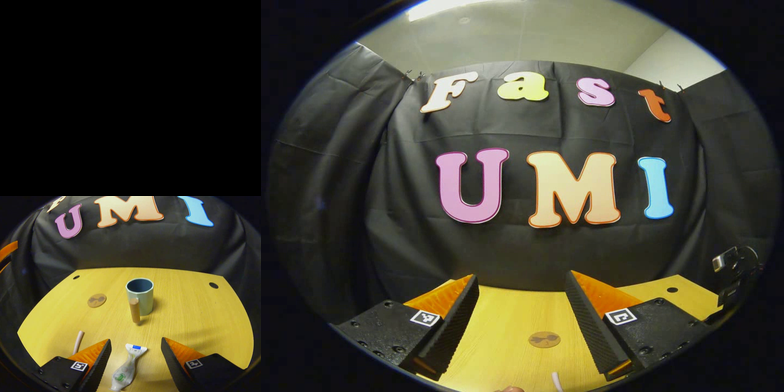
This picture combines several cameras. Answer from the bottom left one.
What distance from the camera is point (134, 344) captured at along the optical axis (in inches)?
8.96

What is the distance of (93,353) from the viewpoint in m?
0.092

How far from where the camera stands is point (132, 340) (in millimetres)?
237

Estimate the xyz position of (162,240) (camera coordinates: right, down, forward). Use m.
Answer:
(0.166, -0.324, 0.438)

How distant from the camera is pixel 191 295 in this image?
0.339 metres

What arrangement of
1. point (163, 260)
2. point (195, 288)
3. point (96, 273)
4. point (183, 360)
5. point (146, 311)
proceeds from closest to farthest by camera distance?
point (183, 360) → point (146, 311) → point (195, 288) → point (163, 260) → point (96, 273)

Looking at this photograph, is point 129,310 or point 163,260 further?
point 163,260

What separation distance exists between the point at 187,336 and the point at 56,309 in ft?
1.816

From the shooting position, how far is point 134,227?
0.422 meters

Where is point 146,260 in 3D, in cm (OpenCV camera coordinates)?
(9.1, -22.5, 55.5)

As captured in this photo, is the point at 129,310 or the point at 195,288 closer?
the point at 129,310

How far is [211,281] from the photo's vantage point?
1.302ft

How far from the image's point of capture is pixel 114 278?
538 millimetres

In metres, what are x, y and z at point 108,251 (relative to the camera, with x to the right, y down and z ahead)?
(-0.142, -0.308, 0.563)

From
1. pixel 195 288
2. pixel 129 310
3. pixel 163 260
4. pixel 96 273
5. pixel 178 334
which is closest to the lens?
pixel 178 334

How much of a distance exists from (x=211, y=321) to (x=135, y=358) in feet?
0.855

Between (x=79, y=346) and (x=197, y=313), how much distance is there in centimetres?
38.8

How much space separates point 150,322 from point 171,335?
0.077 meters

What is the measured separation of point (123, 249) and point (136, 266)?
0.499ft

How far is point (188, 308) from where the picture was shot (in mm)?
290

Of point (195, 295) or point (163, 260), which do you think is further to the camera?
point (163, 260)

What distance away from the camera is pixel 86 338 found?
254 mm

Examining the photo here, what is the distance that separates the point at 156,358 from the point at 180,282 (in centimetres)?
38.1
